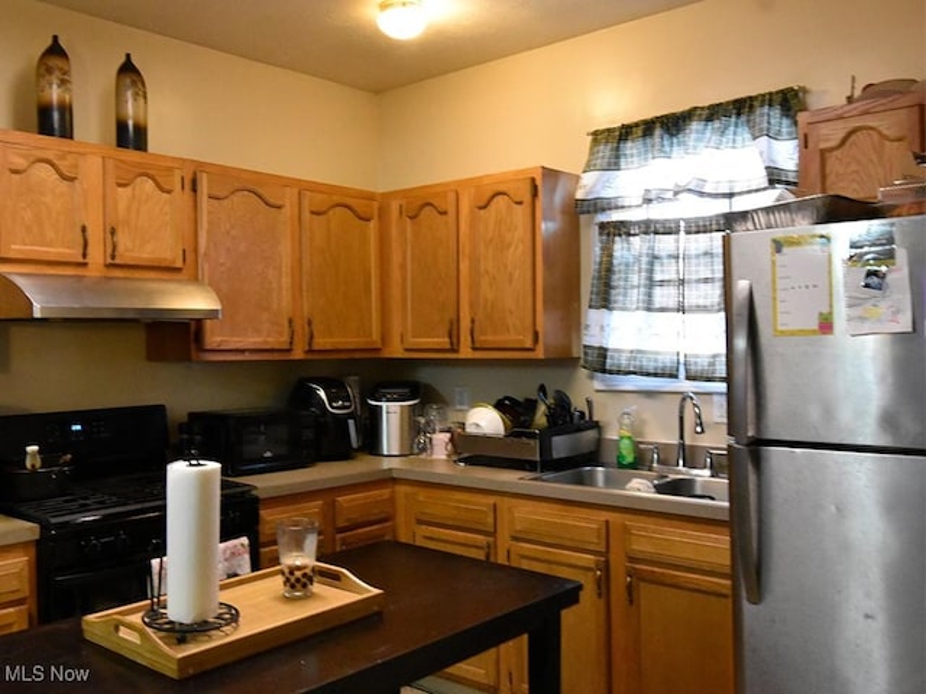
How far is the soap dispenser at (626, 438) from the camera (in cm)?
342.6
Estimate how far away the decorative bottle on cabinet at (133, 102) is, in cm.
326.6
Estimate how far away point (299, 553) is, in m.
1.649
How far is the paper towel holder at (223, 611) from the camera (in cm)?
144.7
